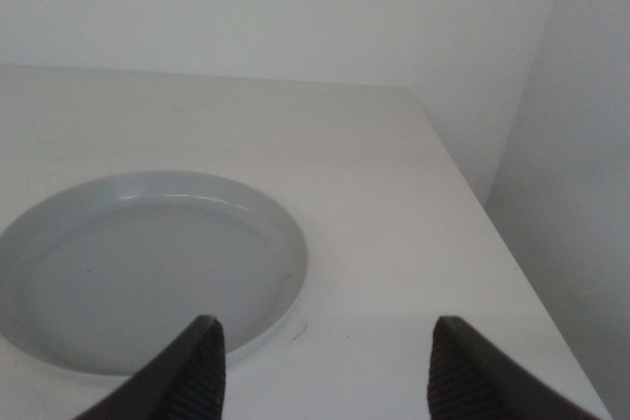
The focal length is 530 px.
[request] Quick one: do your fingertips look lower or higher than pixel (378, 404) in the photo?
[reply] higher
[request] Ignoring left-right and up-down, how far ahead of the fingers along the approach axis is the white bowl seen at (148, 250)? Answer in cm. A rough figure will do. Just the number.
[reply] 22
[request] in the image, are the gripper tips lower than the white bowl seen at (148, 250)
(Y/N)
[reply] Y
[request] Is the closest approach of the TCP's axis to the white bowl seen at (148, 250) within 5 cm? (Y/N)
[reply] N
